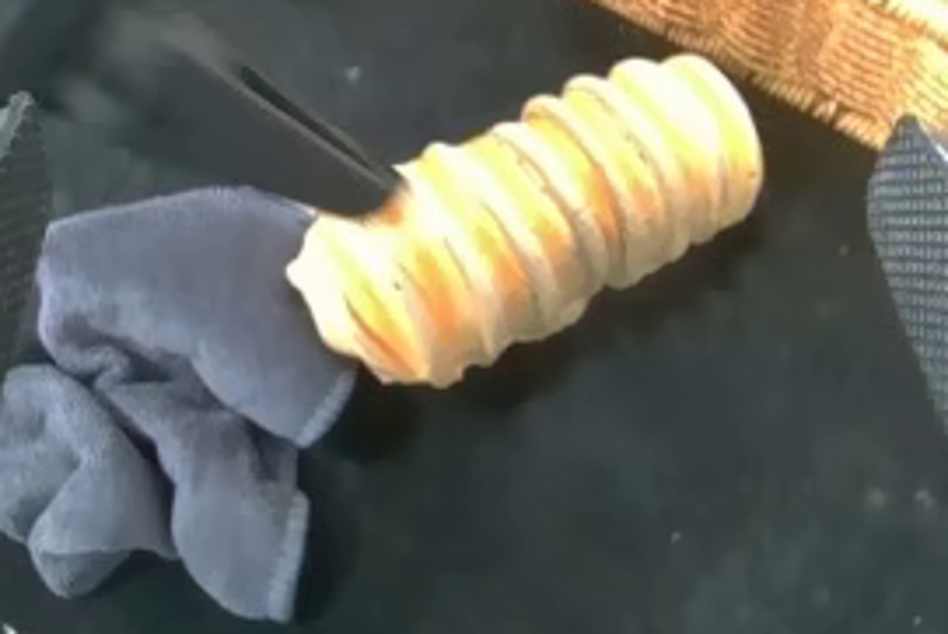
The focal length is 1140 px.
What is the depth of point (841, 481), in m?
0.303
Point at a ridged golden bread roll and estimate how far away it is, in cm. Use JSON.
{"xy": [529, 218], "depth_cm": 29.9}
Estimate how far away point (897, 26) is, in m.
0.312
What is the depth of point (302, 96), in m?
0.397
